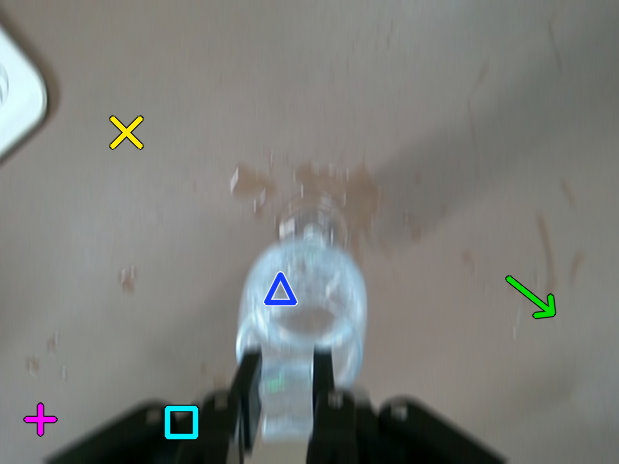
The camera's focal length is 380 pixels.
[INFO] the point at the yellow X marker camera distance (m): 0.346
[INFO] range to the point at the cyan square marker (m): 0.113
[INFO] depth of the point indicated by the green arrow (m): 0.386
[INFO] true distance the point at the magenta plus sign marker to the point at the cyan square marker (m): 0.489
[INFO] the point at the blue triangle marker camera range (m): 0.204
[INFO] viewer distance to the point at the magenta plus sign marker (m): 0.461
